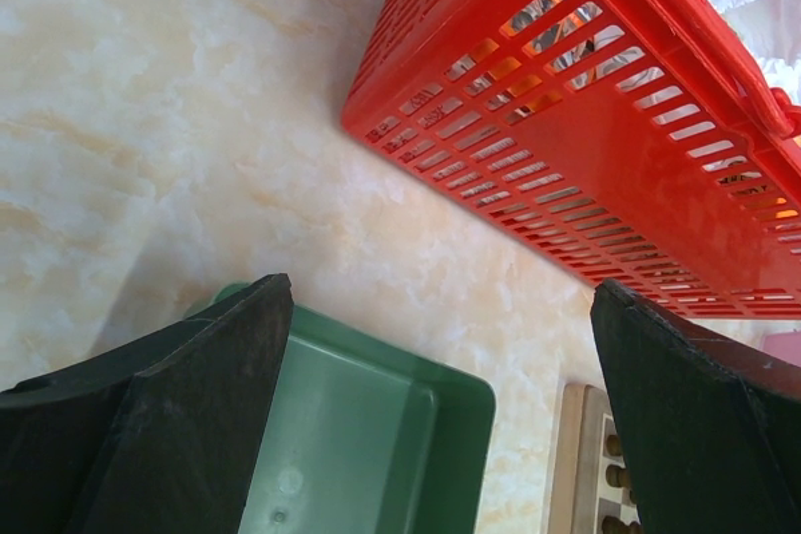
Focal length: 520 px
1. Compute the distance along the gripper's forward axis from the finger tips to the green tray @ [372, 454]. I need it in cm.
1.8
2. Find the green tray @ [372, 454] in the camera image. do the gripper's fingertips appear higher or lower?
higher
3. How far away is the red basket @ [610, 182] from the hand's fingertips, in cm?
21.2
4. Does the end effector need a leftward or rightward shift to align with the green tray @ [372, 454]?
left
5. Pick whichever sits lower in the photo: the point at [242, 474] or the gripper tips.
the point at [242, 474]
